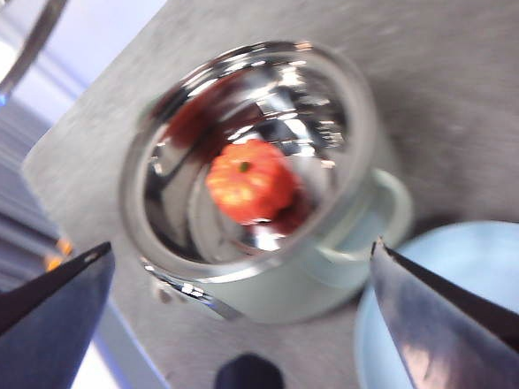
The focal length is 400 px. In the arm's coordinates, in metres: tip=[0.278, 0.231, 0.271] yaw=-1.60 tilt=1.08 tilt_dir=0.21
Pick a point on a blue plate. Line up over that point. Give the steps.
Blue plate: pixel (475, 255)
Spot straight below the gripper: below the picture
Offset right in the picture ~ 0.104 m
Offset up in the picture ~ 0.088 m
Picture right, in the arm's axes = (cos(yaw), sin(yaw)) = (cos(-1.60), sin(-1.60)) = (-0.029, -1.000)
Picture up, in the arm's axes = (-sin(yaw), cos(yaw)) = (1.000, -0.029)
Move = offset right * picture right + offset up * picture up = 0.104 * (-0.029, -1.000) + 0.088 * (1.000, -0.029) = (0.085, -0.107) m
New position = tip + move = (0.278, 0.231) + (0.085, -0.107) = (0.363, 0.124) m
Distance to move = sqrt(0.085**2 + (-0.107)**2) = 0.137 m
Lined up before the move (within 0.02 m)? 0.137 >= 0.02, so no
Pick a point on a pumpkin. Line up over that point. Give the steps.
Pumpkin: pixel (250, 179)
Spot straight below the gripper: below the picture
Offset right in the picture ~ -0.055 m
Offset up in the picture ~ 0.149 m
Picture right, in the arm's axes = (cos(yaw), sin(yaw)) = (cos(-1.60), sin(-1.60)) = (-0.029, -1.000)
Picture up, in the arm's axes = (-sin(yaw), cos(yaw)) = (1.000, -0.029)
Move = offset right * picture right + offset up * picture up = -0.055 * (-0.029, -1.000) + 0.149 * (1.000, -0.029) = (0.151, 0.051) m
New position = tip + move = (0.278, 0.231) + (0.151, 0.051) = (0.429, 0.282) m
Distance to move = sqrt(0.151**2 + 0.051**2) = 0.159 m
Lined up before the move (within 0.02 m)? 0.159 >= 0.02, so no
